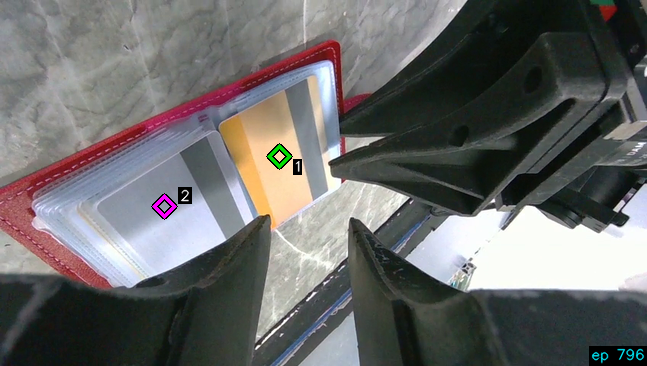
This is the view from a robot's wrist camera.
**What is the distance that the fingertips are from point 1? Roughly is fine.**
2 inches

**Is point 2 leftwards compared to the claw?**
yes

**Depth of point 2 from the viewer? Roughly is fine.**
5 inches

